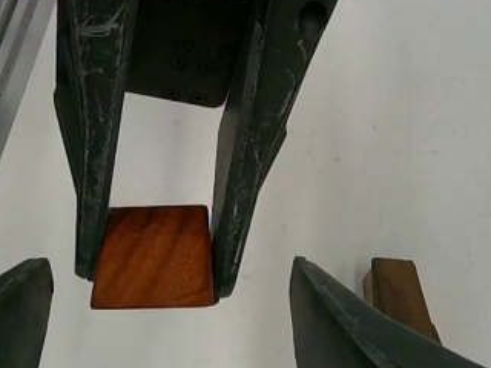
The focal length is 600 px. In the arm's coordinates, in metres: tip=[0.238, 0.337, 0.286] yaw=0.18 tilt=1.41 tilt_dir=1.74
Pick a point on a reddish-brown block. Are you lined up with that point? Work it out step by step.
Reddish-brown block: pixel (152, 258)
Going straight down, the gripper lands at: (169, 280)
Offset right in the image ≈ -0.005 m
Offset up in the image ≈ 0.007 m
Image right, in the arm's axes = (cos(yaw), sin(yaw)) = (cos(0.18), sin(0.18)) = (0.984, 0.179)
Image up, in the arm's axes = (-sin(yaw), cos(yaw)) = (-0.179, 0.984)
Move = offset right × image right + offset up × image up = -0.005 × (0.984, 0.179) + 0.007 × (-0.179, 0.984) = (-0.006, 0.006) m
Goal = tip + move = (0.238, 0.337) + (-0.006, 0.006) = (0.232, 0.343) m
Distance to move = √((-0.006)² + 0.006²) = 0.008 m
Lined up (within 0.02 m)? 0.008 < 0.02, so yes
